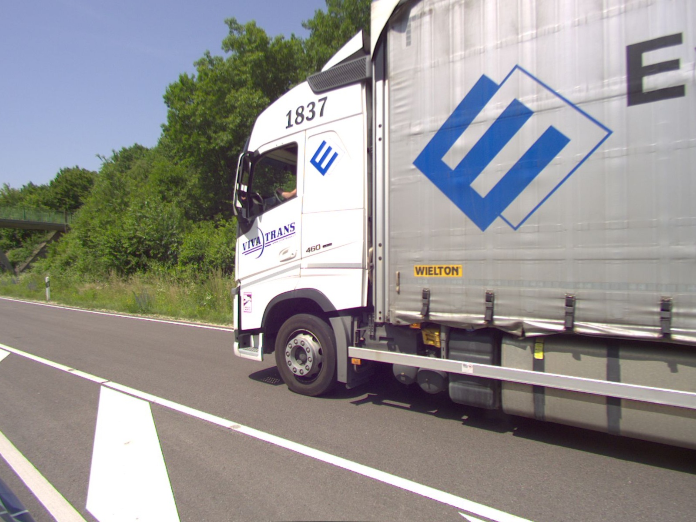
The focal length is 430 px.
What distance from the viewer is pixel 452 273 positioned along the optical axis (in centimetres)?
386

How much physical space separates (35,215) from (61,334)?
45.1 meters

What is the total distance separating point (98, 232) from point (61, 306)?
11287 mm

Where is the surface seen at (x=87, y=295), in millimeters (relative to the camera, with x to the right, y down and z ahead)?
(-12267, 1560, 19954)

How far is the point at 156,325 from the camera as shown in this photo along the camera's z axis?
35.4 feet

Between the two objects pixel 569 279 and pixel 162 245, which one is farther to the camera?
pixel 162 245

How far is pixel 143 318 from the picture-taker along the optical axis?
12281mm

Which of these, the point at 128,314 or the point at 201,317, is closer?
the point at 201,317

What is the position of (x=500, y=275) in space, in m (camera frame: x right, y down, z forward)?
(1.26, 0.11, 3.66)

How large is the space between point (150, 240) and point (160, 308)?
10.9 m

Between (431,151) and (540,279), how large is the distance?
1486mm

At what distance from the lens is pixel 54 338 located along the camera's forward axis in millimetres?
8797

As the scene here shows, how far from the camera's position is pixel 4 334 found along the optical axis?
9.40m

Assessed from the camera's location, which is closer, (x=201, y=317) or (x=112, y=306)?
(x=201, y=317)

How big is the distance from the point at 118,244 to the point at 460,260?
2400 centimetres

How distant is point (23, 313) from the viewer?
13.9 metres

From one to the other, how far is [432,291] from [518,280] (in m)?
0.78

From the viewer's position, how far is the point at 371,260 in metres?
4.35

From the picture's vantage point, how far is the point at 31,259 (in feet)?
137

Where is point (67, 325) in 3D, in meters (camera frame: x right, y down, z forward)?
(-7.25, 1.62, 10.92)

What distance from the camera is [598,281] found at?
3.28 m

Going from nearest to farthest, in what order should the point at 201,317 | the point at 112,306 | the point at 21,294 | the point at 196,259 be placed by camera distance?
1. the point at 201,317
2. the point at 112,306
3. the point at 196,259
4. the point at 21,294

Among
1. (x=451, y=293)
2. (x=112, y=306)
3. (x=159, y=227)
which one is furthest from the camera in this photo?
(x=159, y=227)
